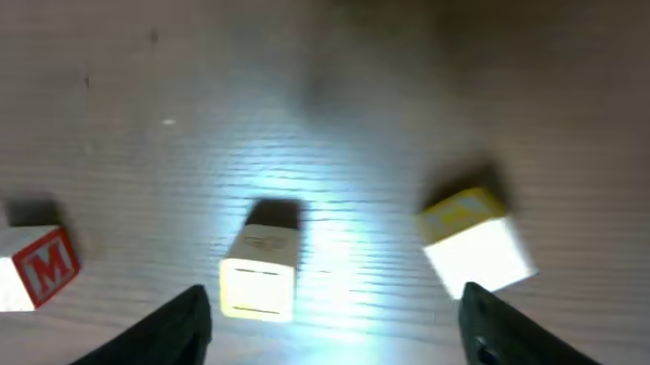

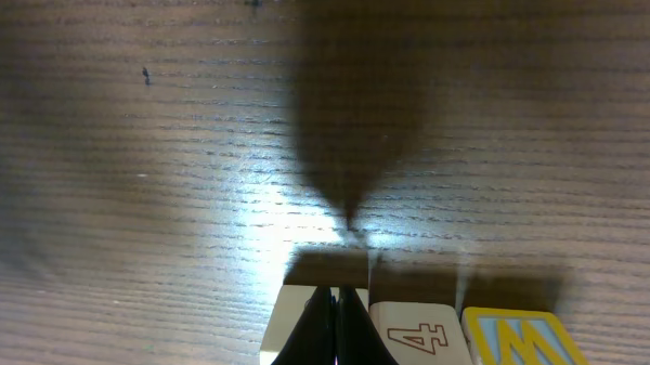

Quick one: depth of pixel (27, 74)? 0.104 m
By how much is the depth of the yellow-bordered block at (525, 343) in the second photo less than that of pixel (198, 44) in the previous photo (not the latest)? 0.043 m
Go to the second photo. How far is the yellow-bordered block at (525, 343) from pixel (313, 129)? 0.089 m
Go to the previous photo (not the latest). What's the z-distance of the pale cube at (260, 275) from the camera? 0.148 m
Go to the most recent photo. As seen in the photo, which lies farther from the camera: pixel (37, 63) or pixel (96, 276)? pixel (96, 276)
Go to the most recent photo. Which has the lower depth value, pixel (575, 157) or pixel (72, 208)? pixel (575, 157)
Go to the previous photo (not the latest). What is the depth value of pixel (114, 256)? 0.187 m
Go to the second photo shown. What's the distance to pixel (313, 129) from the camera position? 0.101 m
